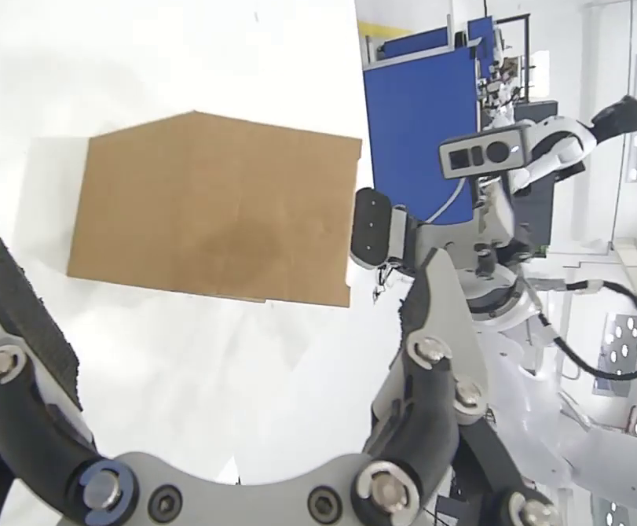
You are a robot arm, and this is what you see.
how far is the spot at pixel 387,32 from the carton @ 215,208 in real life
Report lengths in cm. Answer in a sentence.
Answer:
A string stretched from the carton @ 215,208 to the spot at pixel 387,32 would measure 348.3 cm.
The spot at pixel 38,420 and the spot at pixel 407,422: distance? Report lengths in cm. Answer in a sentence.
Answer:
The vector from the spot at pixel 38,420 to the spot at pixel 407,422 has a length of 6.8 cm.
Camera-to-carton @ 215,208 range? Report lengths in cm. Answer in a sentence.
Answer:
The camera is separated from the carton @ 215,208 by 15.7 cm.
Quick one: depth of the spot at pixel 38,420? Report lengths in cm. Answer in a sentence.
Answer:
The z-distance from the camera to the spot at pixel 38,420 is 5.8 cm.
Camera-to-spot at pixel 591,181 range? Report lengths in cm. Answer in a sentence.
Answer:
Seen from the camera, the spot at pixel 591,181 lies at a depth of 633.2 cm.
